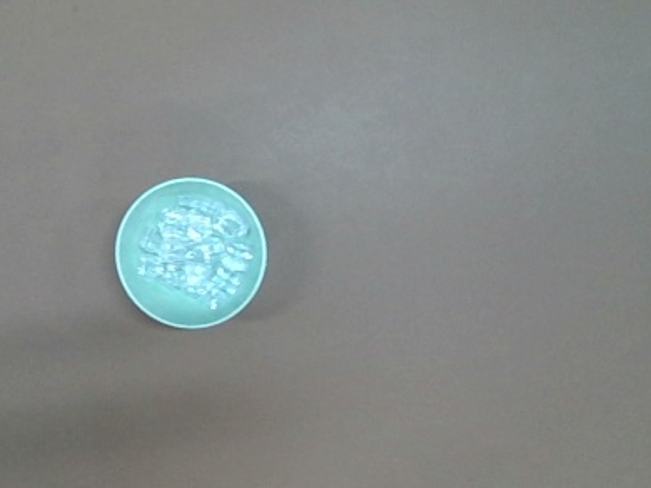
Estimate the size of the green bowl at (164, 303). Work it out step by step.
Real size ≈ 13.8 cm
Edges: (191, 177), (191, 328)
Size in pixels = 328 - 177 = 151 px
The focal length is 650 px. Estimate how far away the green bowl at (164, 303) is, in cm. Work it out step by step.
Depth = focal length · real size / size in pixels = 650 · 13.8 / 151 = 59.4 cm
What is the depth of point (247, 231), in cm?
59.9
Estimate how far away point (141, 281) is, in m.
0.60
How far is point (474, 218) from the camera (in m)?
0.62
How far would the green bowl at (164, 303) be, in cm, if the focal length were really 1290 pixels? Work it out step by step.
Depth = focal length · real size / size in pixels = 1290 · 13.8 / 151 = 117.9 cm
